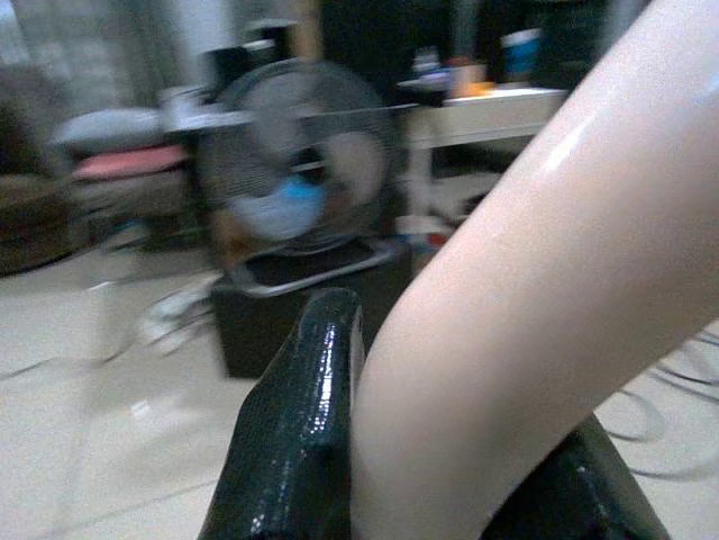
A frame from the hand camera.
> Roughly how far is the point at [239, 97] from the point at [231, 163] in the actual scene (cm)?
13.6 cm
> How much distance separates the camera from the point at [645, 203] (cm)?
6.1 cm
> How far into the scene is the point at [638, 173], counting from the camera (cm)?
6.1 cm
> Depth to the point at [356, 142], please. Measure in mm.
1031 mm
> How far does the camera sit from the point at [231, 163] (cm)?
97.3 cm
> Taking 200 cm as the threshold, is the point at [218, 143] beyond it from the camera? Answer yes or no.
no
